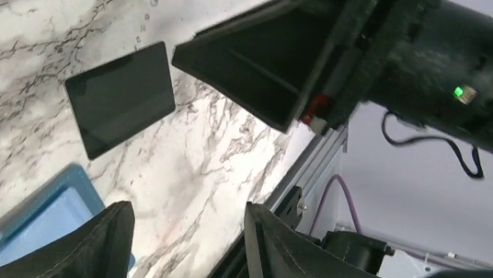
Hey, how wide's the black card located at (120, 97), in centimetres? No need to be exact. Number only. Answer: 5
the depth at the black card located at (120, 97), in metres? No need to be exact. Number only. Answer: 0.24
